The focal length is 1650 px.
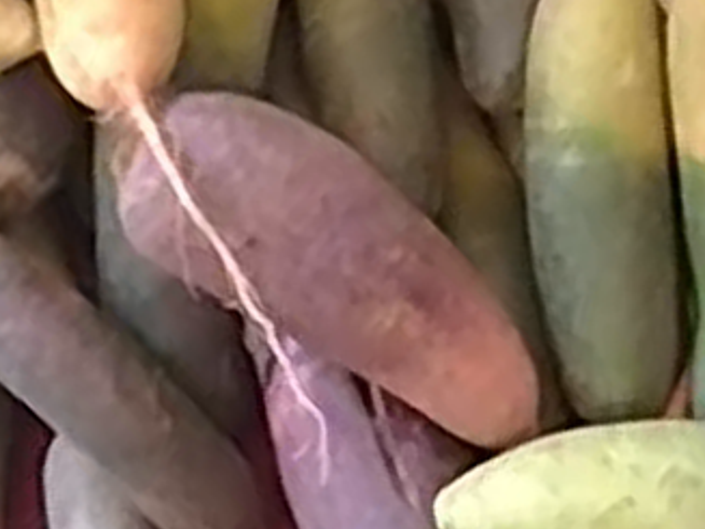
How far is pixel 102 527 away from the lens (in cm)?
68.0

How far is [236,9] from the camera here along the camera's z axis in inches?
26.60

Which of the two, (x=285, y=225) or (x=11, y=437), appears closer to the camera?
(x=285, y=225)

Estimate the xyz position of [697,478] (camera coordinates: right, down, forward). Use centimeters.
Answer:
(12.9, 8.0, 61.1)

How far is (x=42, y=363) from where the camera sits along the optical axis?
64.8 cm

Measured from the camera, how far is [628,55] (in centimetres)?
63.5

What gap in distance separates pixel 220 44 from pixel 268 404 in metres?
0.150

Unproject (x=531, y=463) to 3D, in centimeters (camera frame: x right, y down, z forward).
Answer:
(6.8, 7.6, 62.7)

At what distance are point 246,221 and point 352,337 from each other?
60mm

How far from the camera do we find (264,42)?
2.266ft

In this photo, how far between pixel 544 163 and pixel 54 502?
0.807 ft

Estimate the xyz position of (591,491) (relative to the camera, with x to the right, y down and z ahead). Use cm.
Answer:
(8.9, 8.4, 61.0)

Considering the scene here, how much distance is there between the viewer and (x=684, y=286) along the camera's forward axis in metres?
0.654

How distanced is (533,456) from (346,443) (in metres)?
0.080

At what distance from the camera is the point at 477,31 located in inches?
27.47

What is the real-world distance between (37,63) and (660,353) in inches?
10.78

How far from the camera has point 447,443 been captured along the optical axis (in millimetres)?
660

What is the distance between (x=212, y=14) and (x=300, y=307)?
0.445 ft

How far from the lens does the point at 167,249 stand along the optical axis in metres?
0.613

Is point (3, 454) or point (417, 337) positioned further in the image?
point (3, 454)
